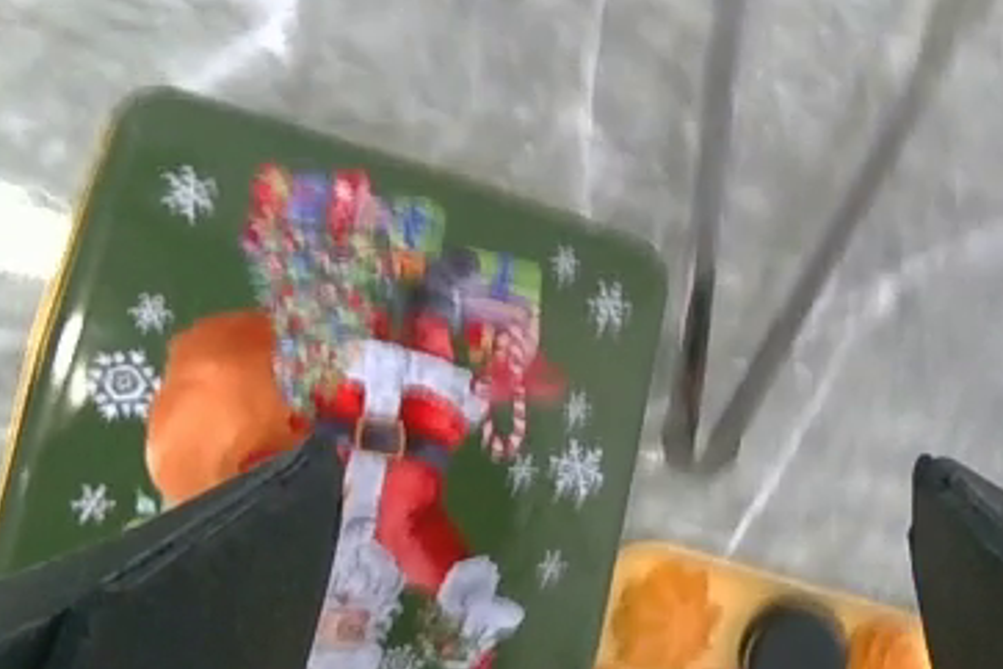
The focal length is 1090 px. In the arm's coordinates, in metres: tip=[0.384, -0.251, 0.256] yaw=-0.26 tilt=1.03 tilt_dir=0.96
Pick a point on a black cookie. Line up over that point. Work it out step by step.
Black cookie: pixel (794, 645)
Going straight down, the gripper lands at: (294, 431)
Gap right in the picture ≈ 0.190 m
Gap up in the picture ≈ -0.084 m
Picture right, in the arm's axes = (cos(yaw), sin(yaw)) = (cos(-0.26), sin(-0.26)) = (0.966, -0.257)
Picture up, in the arm's axes = (-sin(yaw), cos(yaw)) = (0.257, 0.966)
Move = gap right × picture right + gap up × picture up = 0.190 × (0.966, -0.257) + (-0.084) × (0.257, 0.966) = (0.162, -0.130) m
New position = tip + move = (0.384, -0.251) + (0.162, -0.130) = (0.546, -0.381) m
Length of the move = √(0.162² + (-0.130)²) = 0.208 m
Lined up to begin with (within 0.02 m)? 0.208 ≥ 0.02, so no
